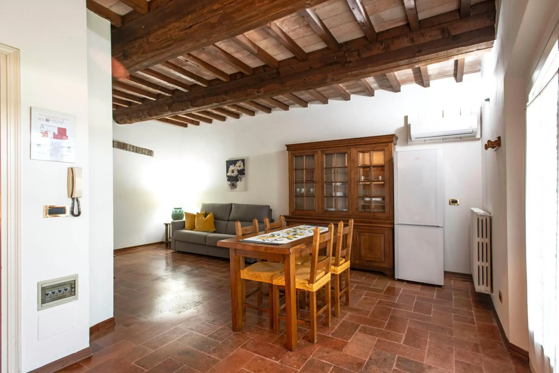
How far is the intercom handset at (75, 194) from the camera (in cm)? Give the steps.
Endpoints: (74, 167), (74, 217)
True size ≈ 37.9 cm
Size in pixels = 217 − 167 = 50 px
Focal length ≈ 280 px
Distance = focal length × true size ÷ size in pixels = 280 × 37.9 ÷ 50 = 212.2 cm
